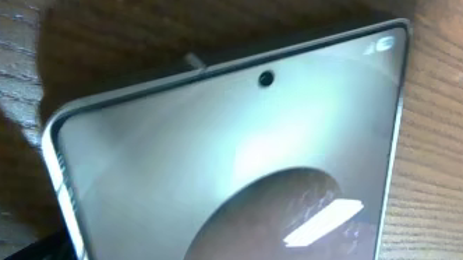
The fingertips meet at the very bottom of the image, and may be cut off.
Lining the jaws up with the phone requires a translation of 1 centimetre to the left and 2 centimetres up.
Seen from the camera, the phone lies at a depth of 9 centimetres.
